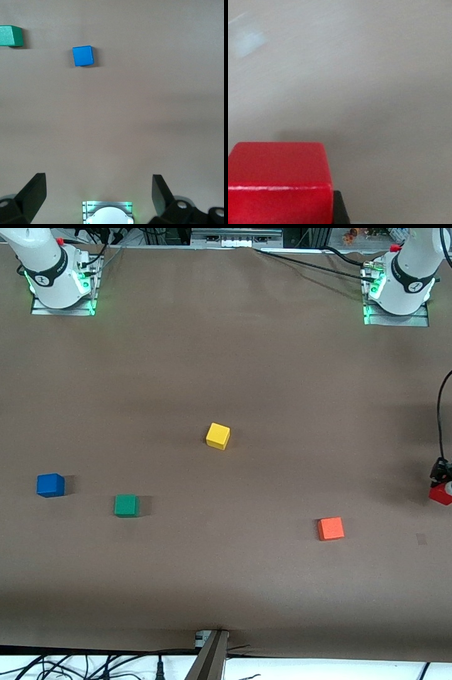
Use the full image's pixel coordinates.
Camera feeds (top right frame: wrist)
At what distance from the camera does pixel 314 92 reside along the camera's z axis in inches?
9.17

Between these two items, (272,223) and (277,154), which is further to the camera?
(277,154)

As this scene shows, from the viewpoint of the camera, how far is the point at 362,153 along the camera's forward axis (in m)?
0.242

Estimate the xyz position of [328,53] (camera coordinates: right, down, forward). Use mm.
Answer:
(-10, -46, 234)

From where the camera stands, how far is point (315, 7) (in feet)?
0.755

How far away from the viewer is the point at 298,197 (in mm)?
117

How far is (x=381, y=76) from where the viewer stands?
0.795ft

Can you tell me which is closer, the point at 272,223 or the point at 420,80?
the point at 272,223

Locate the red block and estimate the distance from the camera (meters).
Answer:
(271, 191), 0.115 meters

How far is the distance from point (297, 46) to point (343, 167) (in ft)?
0.330

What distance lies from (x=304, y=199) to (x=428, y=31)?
0.603 feet

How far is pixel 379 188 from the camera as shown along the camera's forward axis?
9.68 inches

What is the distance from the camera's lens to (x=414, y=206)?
0.252 meters

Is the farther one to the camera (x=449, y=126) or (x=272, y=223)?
(x=449, y=126)

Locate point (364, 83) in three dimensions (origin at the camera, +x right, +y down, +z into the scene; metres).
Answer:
(0.018, -0.022, 0.240)

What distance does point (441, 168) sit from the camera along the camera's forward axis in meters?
0.255

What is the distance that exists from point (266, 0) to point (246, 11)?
0.018m

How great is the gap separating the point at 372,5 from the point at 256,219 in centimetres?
18.6
